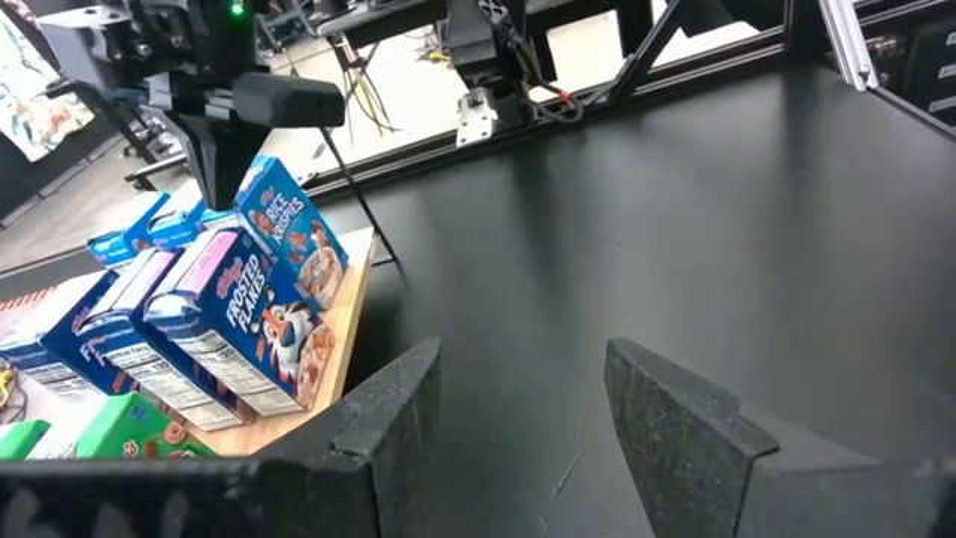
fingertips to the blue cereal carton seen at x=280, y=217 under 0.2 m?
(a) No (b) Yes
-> a
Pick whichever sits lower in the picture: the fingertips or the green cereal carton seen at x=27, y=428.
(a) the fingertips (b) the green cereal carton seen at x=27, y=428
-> b
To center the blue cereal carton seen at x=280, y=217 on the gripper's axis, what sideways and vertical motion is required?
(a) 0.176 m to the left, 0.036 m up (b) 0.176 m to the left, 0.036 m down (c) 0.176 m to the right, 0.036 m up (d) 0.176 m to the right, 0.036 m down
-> b
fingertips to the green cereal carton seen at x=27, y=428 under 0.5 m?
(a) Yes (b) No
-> a
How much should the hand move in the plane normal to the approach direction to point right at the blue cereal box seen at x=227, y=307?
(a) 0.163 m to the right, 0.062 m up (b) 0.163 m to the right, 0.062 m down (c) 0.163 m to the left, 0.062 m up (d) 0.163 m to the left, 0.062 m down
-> d
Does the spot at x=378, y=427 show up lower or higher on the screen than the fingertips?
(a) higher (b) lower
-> b
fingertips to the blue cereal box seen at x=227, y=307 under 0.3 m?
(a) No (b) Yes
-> b
